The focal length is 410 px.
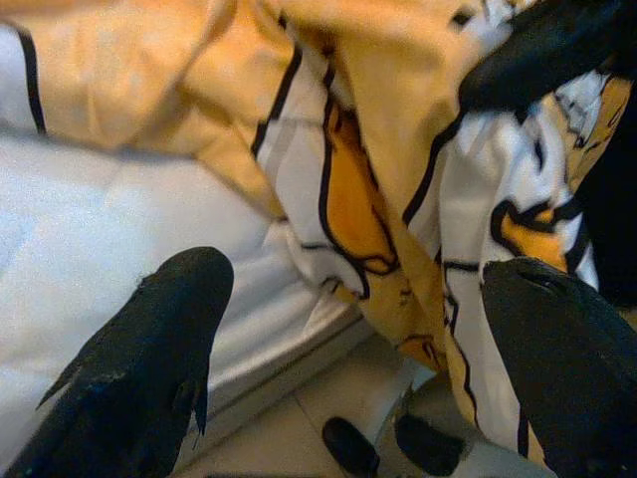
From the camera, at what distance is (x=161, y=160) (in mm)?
284

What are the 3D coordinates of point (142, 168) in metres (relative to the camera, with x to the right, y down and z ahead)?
(-0.125, -0.049, 0.279)

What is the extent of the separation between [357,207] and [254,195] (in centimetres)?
7.6

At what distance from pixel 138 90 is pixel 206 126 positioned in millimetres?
45

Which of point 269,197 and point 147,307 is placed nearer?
point 147,307

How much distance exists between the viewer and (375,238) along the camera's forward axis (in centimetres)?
31.4

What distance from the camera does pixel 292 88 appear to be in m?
0.264

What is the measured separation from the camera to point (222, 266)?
97 mm

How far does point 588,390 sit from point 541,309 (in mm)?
18

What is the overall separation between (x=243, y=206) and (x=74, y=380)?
246 millimetres

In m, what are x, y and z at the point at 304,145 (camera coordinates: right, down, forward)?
(-0.013, -0.064, 0.274)

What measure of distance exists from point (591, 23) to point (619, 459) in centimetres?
15.1

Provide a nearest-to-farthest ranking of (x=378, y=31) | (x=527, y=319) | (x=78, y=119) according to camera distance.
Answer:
1. (x=527, y=319)
2. (x=378, y=31)
3. (x=78, y=119)

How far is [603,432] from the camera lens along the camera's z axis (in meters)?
0.062

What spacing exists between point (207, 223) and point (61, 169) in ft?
0.324

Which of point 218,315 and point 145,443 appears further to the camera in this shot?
point 218,315

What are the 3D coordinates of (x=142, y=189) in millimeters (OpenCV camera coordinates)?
(-123, -34, 275)

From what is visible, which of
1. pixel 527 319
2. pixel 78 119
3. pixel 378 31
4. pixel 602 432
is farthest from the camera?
pixel 78 119

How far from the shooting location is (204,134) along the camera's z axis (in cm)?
27.3

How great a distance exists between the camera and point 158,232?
273 mm

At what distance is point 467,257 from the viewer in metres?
0.216

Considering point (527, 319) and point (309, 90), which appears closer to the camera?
point (527, 319)

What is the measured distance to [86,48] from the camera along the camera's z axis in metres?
0.246
